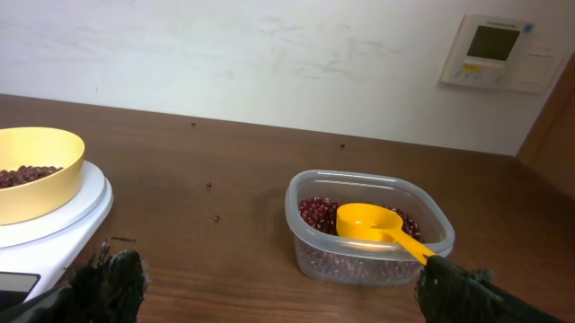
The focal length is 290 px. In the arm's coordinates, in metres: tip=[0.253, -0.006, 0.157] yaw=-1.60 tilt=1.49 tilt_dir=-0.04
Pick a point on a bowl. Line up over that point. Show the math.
Bowl: at (33, 170)
Going straight down, the gripper lands: below the image
Error right in the image ≈ -0.258 m
Error up in the image ≈ 0.196 m
Image right, in the arm's axes = (cos(yaw), sin(yaw)) = (cos(-1.60), sin(-1.60)) = (-0.029, -1.000)
Image up, in the arm's axes = (-sin(yaw), cos(yaw)) = (1.000, -0.029)
Move = error right × image right + error up × image up = -0.258 × (-0.029, -1.000) + 0.196 × (1.000, -0.029) = (0.203, 0.252) m
Goal = tip + move = (0.253, -0.006) + (0.203, 0.252) = (0.456, 0.246) m
Distance to move = √(0.203² + 0.252²) = 0.324 m
Lined up before moving (within 0.02 m)? 0.324 ≥ 0.02, so no
